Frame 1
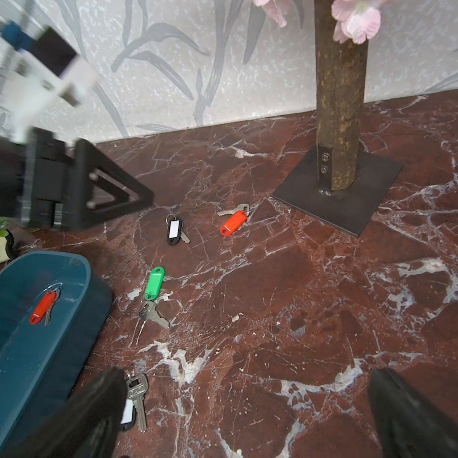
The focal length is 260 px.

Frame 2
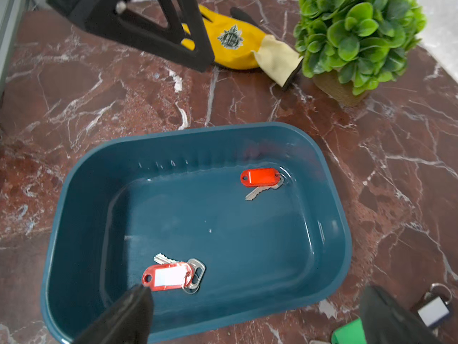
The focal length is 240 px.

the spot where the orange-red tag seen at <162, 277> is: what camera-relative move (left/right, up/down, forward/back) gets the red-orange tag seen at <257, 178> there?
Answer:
9.3 cm left, then 8.6 cm down, then 6.0 cm back
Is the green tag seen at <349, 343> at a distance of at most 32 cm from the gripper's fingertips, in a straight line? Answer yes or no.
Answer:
yes
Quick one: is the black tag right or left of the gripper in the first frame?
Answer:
left
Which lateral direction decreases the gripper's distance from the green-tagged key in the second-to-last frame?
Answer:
left
